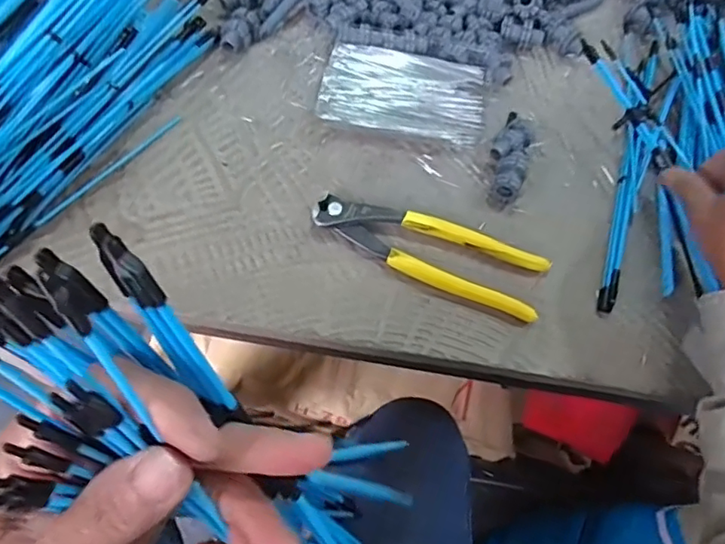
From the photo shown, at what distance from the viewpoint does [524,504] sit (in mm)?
937

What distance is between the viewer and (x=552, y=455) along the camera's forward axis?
36.59 inches

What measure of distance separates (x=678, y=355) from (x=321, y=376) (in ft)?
2.041

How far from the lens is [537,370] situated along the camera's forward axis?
1.168 ft

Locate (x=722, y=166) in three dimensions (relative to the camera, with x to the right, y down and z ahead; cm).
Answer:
(23.3, -6.8, 35.2)

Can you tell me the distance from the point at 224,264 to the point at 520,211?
0.222 m

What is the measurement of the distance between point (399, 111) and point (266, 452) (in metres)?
0.328

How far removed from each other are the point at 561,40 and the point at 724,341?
0.980 ft

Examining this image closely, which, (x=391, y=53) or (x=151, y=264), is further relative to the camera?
(x=391, y=53)

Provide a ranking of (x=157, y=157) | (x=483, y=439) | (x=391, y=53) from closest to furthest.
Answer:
1. (x=157, y=157)
2. (x=391, y=53)
3. (x=483, y=439)

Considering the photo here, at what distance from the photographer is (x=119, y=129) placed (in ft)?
1.322

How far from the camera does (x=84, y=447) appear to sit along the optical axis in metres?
0.159

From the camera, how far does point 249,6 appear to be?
46.6 cm

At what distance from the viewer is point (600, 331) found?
0.373m

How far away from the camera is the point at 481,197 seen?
1.364 ft

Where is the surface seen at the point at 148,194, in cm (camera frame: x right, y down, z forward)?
(-15.3, -5.6, 38.8)

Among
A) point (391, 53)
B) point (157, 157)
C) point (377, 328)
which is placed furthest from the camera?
point (391, 53)

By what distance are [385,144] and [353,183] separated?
4.6 centimetres

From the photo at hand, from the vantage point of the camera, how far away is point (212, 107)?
0.428 m

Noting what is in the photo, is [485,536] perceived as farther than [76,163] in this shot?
Yes

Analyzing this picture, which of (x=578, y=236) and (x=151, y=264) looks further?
(x=578, y=236)

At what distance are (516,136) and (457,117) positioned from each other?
0.165 feet

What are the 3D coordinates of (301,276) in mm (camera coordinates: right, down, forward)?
(-42, 3, 370)
